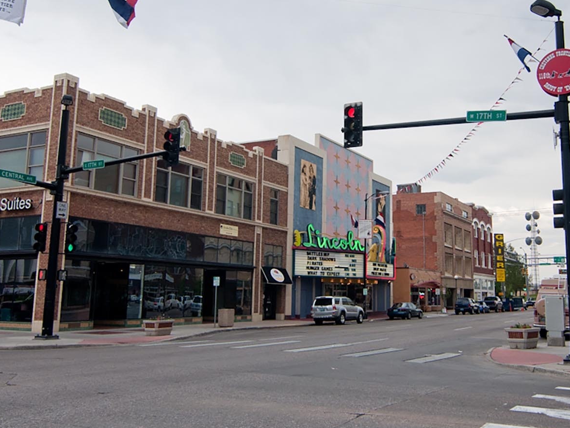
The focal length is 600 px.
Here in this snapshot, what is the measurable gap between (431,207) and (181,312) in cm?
4544

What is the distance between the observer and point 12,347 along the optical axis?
18.6 metres

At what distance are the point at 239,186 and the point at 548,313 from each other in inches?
804

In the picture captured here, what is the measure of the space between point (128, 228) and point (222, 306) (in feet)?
28.9

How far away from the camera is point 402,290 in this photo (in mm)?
58162

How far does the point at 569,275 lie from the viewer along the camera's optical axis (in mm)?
13595

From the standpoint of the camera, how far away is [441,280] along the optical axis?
6679 centimetres

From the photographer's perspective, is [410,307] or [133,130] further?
[410,307]

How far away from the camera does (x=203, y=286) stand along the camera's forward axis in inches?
1343

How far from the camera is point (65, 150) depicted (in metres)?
21.1

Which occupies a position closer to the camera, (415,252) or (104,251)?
(104,251)

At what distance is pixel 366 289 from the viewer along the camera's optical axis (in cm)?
4176

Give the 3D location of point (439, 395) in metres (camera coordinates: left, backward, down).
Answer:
(-2.50, -9.58, 2.95)

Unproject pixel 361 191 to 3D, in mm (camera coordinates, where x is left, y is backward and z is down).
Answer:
(-6170, -48090, -1805)

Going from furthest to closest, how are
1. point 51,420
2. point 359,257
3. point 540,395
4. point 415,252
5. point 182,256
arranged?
point 415,252
point 359,257
point 182,256
point 540,395
point 51,420

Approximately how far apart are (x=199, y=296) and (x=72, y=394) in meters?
22.8

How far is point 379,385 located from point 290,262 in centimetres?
2867

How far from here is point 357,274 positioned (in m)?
43.6

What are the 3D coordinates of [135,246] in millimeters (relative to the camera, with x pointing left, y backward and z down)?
(6975, -28273, 1517)

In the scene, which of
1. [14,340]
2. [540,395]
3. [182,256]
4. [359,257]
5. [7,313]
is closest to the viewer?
[540,395]

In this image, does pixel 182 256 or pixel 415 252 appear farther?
pixel 415 252

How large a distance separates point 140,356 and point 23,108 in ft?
52.4

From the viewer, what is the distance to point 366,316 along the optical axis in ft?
138
